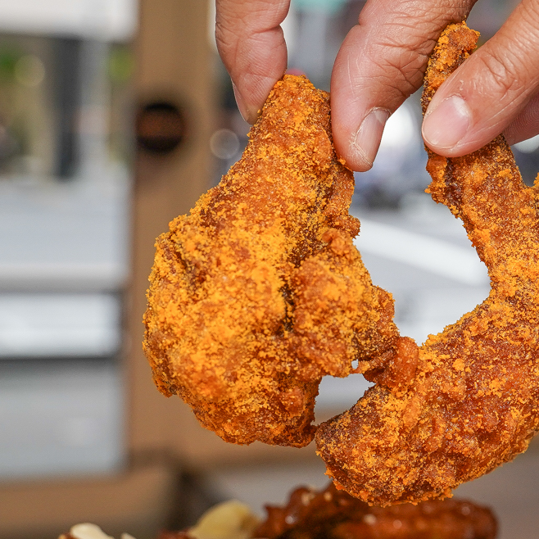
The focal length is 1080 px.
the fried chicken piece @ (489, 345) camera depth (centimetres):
24.3
